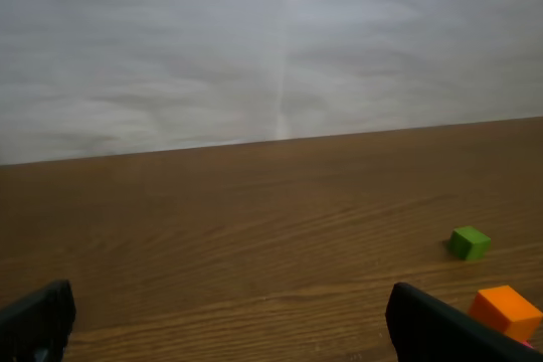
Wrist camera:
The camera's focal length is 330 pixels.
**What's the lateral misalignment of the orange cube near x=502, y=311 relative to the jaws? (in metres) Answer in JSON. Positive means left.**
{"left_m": -0.179}

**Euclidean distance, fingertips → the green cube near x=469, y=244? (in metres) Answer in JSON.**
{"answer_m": 0.375}

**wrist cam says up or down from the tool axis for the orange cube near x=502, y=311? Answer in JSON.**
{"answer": "down"}

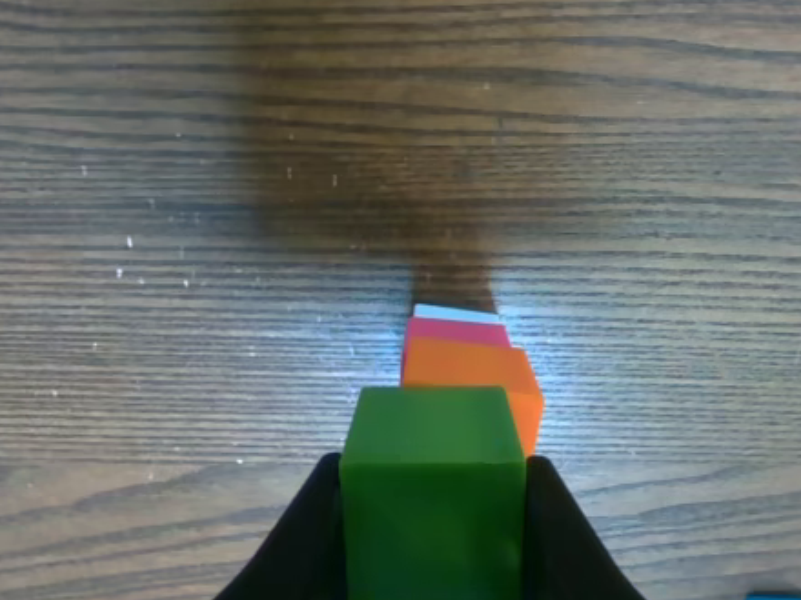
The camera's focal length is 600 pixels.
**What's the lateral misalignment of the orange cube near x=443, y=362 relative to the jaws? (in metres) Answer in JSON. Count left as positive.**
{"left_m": -0.002}

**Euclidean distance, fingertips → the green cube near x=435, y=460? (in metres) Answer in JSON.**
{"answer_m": 0.017}

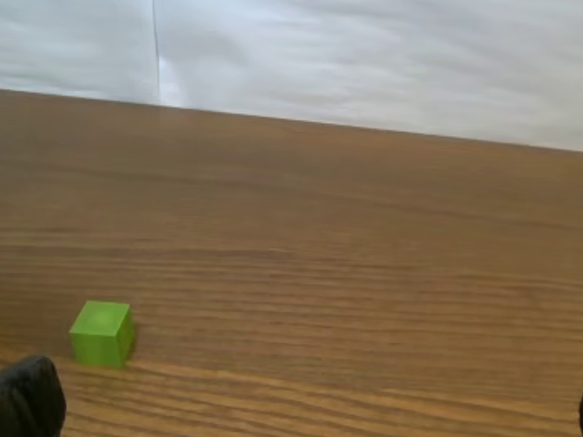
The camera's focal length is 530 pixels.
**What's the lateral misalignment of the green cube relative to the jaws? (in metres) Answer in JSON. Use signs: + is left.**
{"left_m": 0.127}

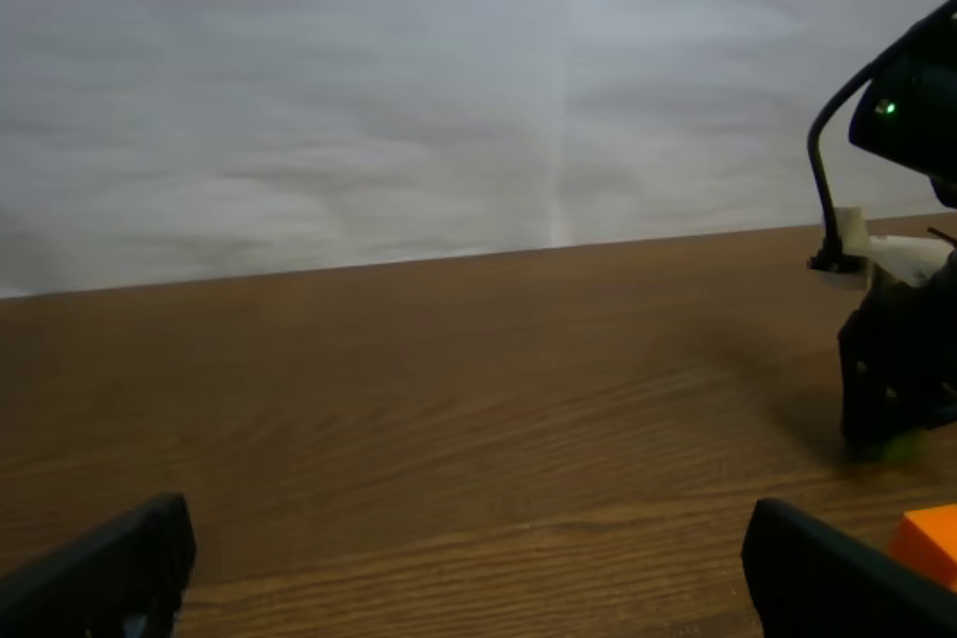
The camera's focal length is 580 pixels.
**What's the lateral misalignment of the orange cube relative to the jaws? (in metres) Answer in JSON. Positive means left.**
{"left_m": -0.179}

